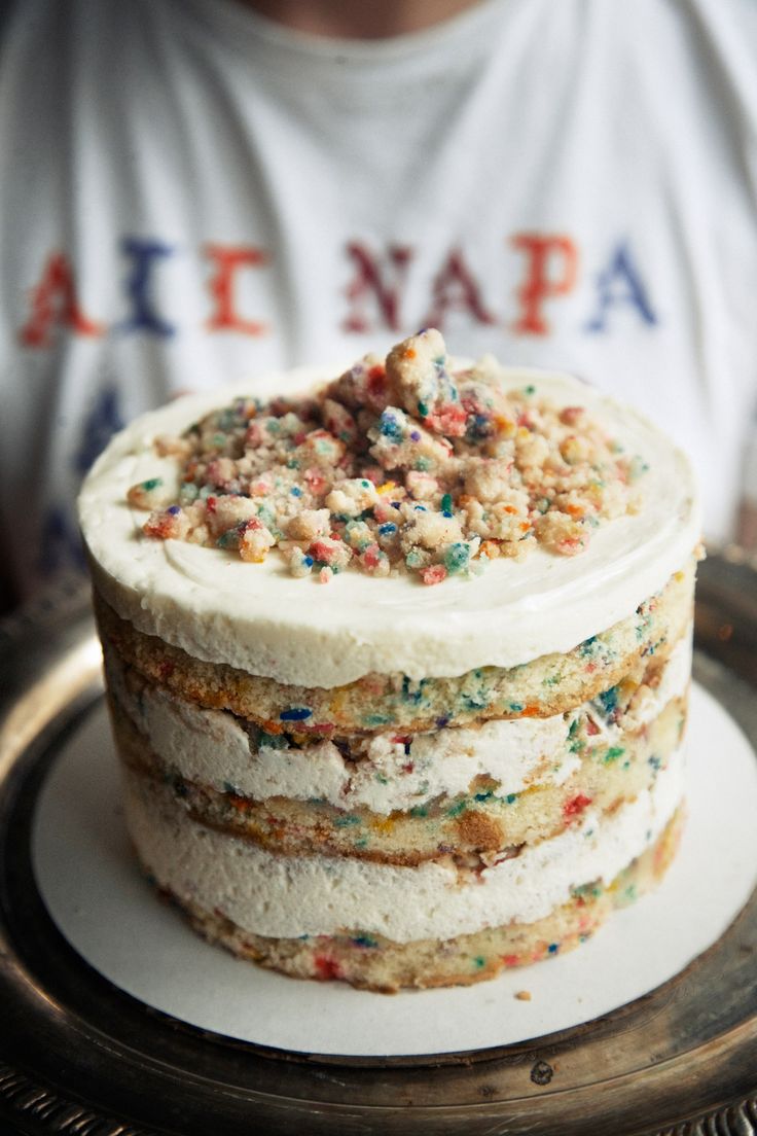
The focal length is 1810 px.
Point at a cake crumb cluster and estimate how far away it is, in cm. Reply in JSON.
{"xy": [392, 473], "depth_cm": 47.0}
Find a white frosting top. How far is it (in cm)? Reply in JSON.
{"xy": [370, 604], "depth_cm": 43.7}
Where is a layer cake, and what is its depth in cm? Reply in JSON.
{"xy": [398, 662], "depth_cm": 43.0}
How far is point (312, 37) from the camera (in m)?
0.678
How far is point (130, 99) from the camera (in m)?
0.684
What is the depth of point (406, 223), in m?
0.695
